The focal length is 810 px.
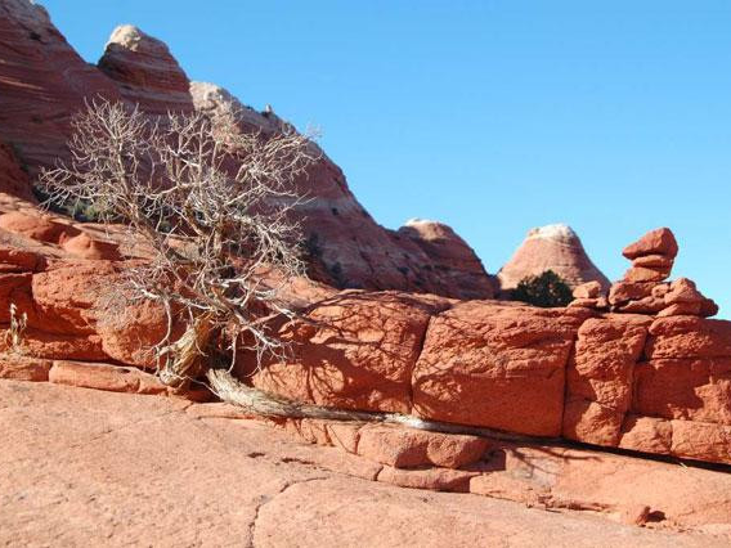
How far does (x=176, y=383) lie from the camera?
10745mm

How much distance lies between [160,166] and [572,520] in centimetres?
2093

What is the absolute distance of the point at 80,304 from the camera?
11.0 metres

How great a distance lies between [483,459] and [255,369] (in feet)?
10.5

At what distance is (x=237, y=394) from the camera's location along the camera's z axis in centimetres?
1051

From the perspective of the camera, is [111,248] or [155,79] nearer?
[111,248]

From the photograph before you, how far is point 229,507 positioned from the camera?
774 centimetres

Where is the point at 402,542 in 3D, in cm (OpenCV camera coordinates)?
(33, 242, 728)

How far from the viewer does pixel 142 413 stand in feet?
32.5

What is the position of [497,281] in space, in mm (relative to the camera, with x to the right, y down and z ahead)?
(6652, 357, 40555)

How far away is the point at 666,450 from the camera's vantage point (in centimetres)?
978

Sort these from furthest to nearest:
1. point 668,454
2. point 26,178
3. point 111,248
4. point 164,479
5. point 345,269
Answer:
1. point 345,269
2. point 26,178
3. point 111,248
4. point 668,454
5. point 164,479

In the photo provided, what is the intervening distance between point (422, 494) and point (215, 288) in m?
3.84

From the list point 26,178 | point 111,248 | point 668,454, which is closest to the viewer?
point 668,454

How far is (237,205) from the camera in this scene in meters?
11.5

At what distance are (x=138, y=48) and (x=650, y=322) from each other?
1039 inches

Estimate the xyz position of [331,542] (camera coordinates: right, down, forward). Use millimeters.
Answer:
(-304, 2394, 7201)

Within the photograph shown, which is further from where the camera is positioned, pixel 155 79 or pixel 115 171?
pixel 155 79

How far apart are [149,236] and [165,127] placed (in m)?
18.1

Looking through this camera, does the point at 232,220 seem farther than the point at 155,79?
No

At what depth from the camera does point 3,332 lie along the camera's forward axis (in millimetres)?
11010

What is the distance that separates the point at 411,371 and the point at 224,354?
270cm

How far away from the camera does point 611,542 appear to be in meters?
7.64
